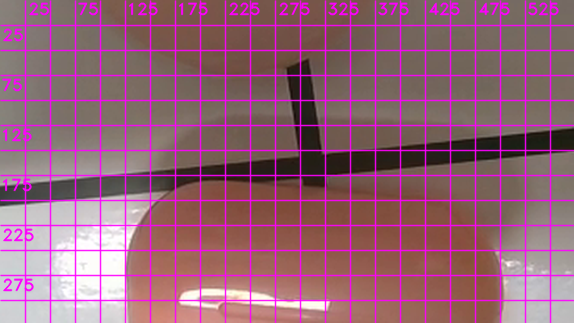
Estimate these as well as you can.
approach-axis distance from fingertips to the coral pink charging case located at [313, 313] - 0.9 cm
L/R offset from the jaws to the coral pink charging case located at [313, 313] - Right by 0.4 cm
